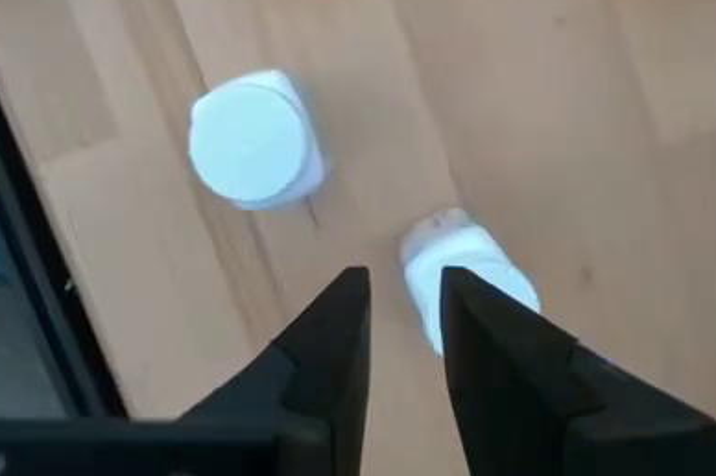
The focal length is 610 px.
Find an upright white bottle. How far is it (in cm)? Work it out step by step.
Pixel: (253, 141)
Edge pixels: (229, 80), (274, 206)
Apparent size = sqrt((274 - 229)^2 + (206 - 80)^2) = 134 px
True size: about 4.4 cm
Distance = focal length * true size / apparent size = 610 * 4.4 / 134 = 20.0 cm
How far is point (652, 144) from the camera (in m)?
0.276
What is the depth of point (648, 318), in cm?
28.5
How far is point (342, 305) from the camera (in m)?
0.085
